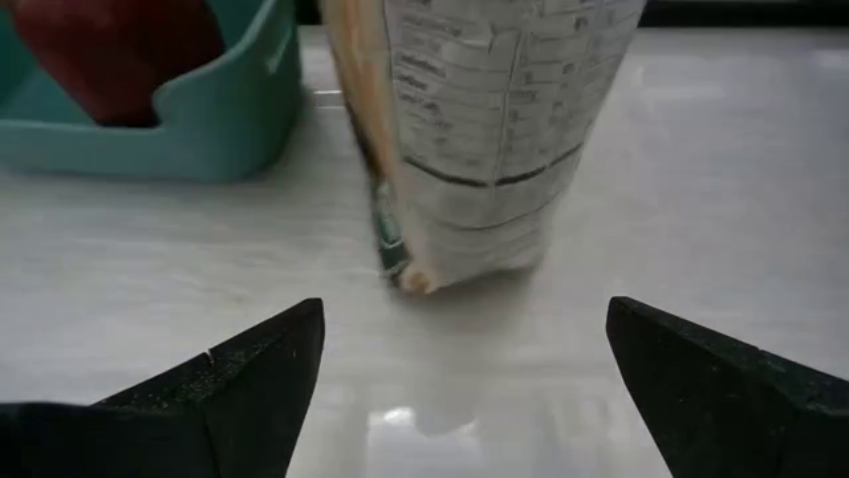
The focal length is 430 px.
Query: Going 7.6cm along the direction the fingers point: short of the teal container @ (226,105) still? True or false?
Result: False
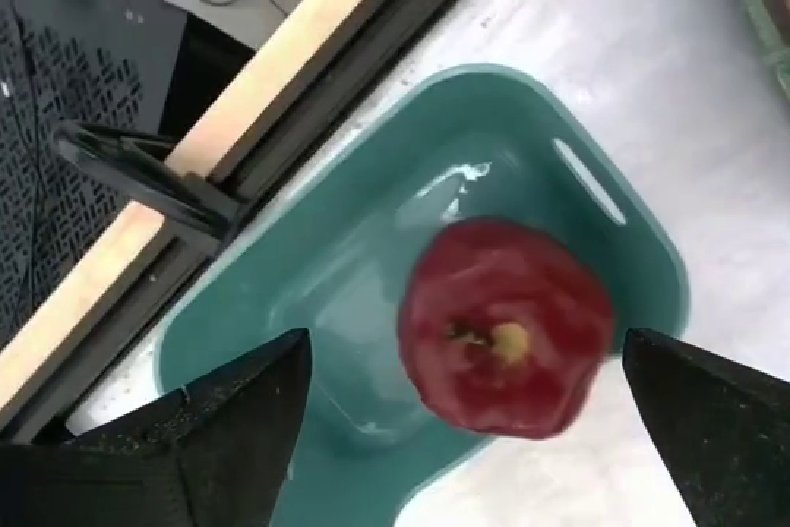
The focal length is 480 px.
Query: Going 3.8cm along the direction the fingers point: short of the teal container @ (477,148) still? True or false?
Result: True
